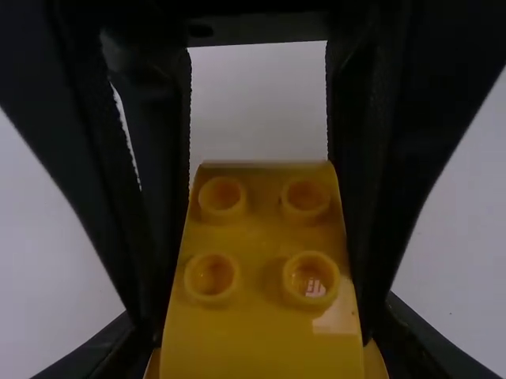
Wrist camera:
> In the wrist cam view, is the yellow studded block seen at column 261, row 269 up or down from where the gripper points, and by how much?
Up by 1.3 inches
